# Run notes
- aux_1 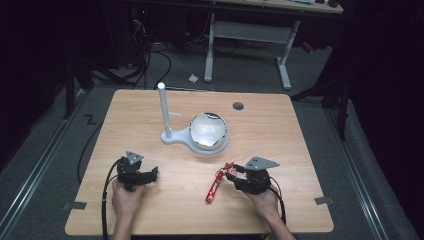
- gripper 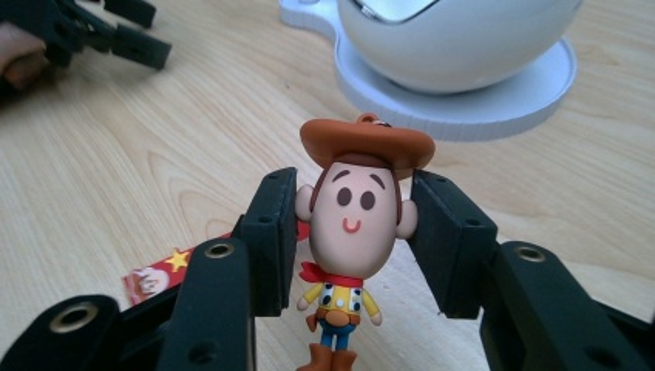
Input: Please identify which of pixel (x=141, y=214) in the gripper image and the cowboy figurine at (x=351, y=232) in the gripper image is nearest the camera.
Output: the cowboy figurine at (x=351, y=232) in the gripper image
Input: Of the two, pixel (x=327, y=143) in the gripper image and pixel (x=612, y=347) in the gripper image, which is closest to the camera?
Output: I'd say pixel (x=612, y=347) in the gripper image.
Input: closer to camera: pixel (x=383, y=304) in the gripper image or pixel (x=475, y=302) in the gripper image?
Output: Going with pixel (x=475, y=302) in the gripper image.
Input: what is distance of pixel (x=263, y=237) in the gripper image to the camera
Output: 7 cm from the camera.
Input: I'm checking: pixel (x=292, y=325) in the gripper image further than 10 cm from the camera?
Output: yes
